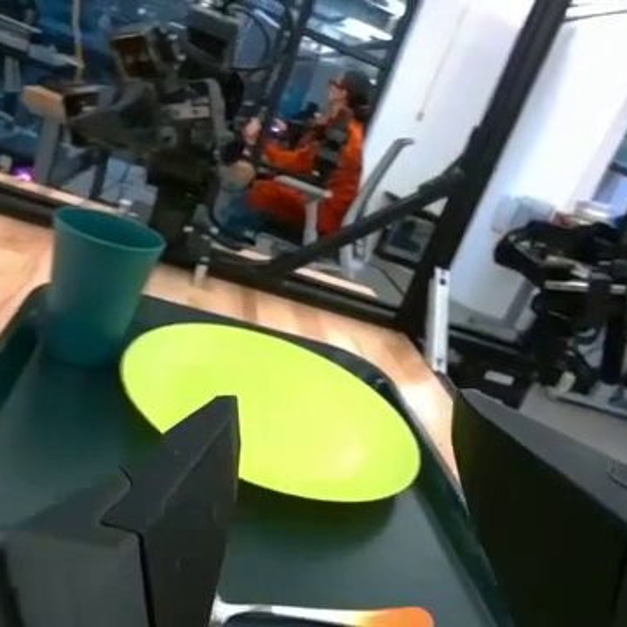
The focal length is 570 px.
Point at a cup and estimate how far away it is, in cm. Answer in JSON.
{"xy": [105, 246], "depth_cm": 41.3}
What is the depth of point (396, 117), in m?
4.444
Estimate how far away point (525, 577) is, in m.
0.078
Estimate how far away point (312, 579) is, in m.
0.329
